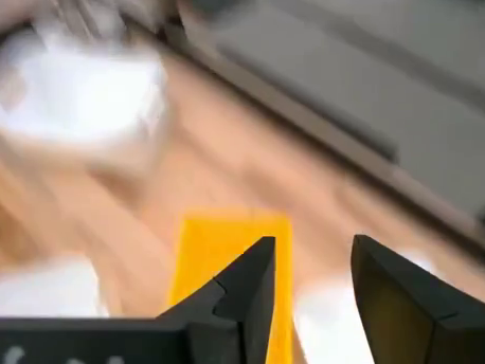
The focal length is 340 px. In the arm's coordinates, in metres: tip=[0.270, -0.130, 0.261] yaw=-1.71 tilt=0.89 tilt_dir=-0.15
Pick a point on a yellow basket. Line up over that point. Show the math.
Yellow basket: at (212, 249)
Where the gripper would land: (289, 342)
Gap right in the picture ≈ -0.083 m
Gap up in the picture ≈ 0.097 m
Picture right, in the arm's axes = (cos(yaw), sin(yaw)) = (cos(-1.71), sin(-1.71)) = (-0.139, -0.990)
Picture up, in the arm's axes = (-sin(yaw), cos(yaw)) = (0.990, -0.139)
Move = gap right × picture right + gap up × picture up = -0.083 × (-0.139, -0.990) + 0.097 × (0.990, -0.139) = (0.108, 0.069) m
Goal = tip + move = (0.270, -0.130) + (0.108, 0.069) = (0.378, -0.061) m
Length of the move = √(0.108² + 0.069²) = 0.128 m
Lined up to begin with (within 0.02 m)? 0.128 ≥ 0.02, so no
